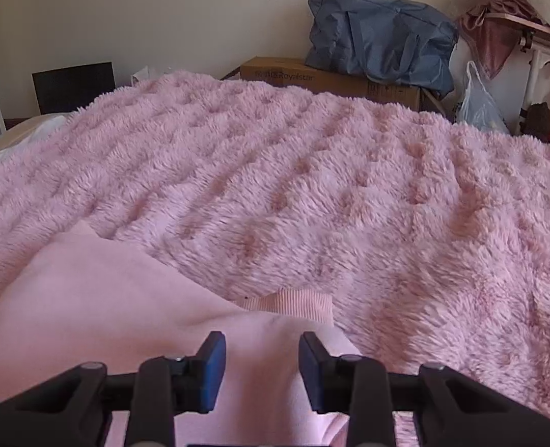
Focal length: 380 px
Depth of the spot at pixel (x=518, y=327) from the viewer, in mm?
About 242 millimeters
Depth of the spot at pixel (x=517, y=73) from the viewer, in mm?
About 1116 millimeters
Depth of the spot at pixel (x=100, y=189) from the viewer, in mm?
About 404 millimeters
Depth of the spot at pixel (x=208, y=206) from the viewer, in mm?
About 376 millimeters
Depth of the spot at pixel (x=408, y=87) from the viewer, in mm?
About 1164 millimeters
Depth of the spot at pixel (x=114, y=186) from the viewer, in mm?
About 409 millimeters
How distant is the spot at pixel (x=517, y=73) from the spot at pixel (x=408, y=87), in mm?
About 467 millimeters
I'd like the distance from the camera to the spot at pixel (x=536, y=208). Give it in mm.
About 390 millimeters
